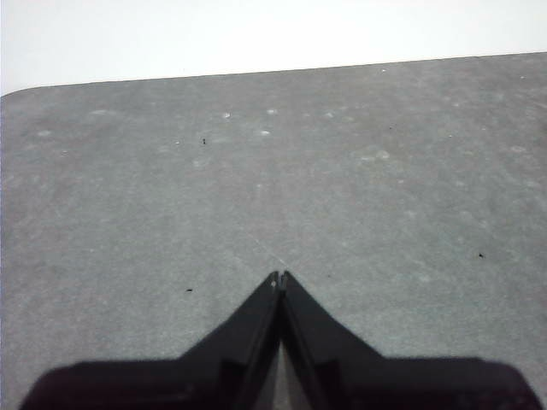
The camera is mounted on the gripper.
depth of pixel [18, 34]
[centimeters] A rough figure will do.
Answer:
62 centimeters.
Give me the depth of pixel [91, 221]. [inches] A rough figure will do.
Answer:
14 inches.
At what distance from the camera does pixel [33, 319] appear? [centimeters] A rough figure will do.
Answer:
26 centimeters.
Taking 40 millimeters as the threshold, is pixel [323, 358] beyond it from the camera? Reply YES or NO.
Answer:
YES.
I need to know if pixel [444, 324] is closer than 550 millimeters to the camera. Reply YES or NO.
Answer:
YES.
